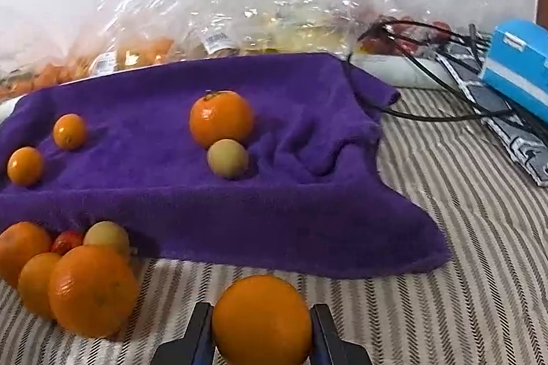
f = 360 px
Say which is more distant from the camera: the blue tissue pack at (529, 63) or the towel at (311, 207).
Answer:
The blue tissue pack.
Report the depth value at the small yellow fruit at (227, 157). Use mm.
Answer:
212 millimeters.
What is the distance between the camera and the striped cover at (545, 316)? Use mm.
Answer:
129 millimeters.
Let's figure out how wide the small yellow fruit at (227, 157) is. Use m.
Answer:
0.027 meters.
